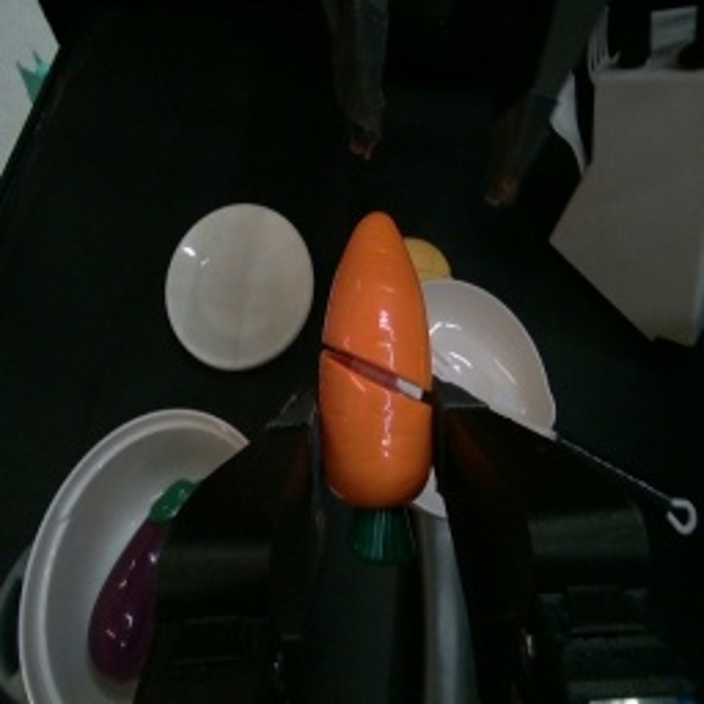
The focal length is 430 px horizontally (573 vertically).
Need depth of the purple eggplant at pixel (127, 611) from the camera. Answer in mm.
212 mm
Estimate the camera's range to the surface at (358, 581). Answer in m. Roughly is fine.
0.25 m
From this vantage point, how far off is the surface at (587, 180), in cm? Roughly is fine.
28 cm
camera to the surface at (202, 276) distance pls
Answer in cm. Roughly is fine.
31 cm
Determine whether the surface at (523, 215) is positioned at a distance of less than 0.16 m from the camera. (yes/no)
No
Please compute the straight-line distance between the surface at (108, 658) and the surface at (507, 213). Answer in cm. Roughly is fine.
34 cm
